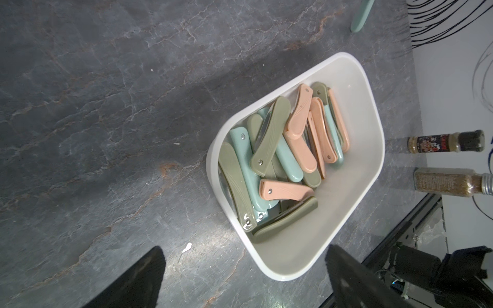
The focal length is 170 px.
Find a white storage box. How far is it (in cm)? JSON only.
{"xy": [286, 254], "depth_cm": 18.7}
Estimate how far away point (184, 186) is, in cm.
18.5
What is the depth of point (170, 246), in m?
0.18
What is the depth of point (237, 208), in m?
0.19
